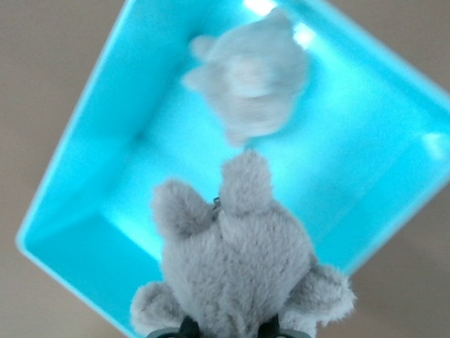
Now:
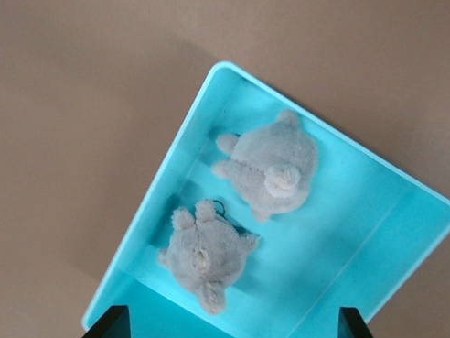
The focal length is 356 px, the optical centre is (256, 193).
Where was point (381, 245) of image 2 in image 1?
[378, 193]
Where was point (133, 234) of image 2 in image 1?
[75, 136]
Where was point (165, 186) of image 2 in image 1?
[121, 85]
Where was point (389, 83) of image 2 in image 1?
out of view
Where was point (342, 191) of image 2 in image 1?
[339, 125]
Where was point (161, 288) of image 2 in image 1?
[125, 225]
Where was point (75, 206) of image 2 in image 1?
[40, 119]
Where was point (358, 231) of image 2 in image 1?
[354, 178]
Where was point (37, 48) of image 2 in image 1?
out of view
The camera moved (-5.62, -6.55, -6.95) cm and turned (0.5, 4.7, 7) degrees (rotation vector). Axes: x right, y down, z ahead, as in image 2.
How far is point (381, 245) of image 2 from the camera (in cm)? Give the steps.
In image 1: (378, 193)
Lens distortion: small
Corrected for the turn = (378, 193) rotated by (-0.5, -4.7, -7) degrees = (346, 183)
Disparity in y = 183 - 245 = -62 px
Pixels from centre = 183 - 193 = -10 px
Depth = (focal length * move down - pixels from centre * move ahead) / disparity = (356 * (-6.55) - (-10) * (-6.95)) / (-62) = (-2331.8 - 69.5) / (-62) = -2401.3 / (-62) = 38.7 cm
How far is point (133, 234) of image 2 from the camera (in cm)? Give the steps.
In image 1: (75, 136)
Lens distortion: small
Corrected for the turn = (75, 136) rotated by (-0.5, -4.7, -7) degrees = (31, 162)
Disparity in x = 31 - 133 = -102 px
Pixels from centre = 31 - 256 = -225 px
Depth = (focal length * move right - pixels from centre * move ahead) / disparity = (356 * (-5.62) - (-225) * (-6.95)) / (-102) = (-2000.72 - 1563.75) / (-102) = -3564.47 / (-102) = 34.9 cm
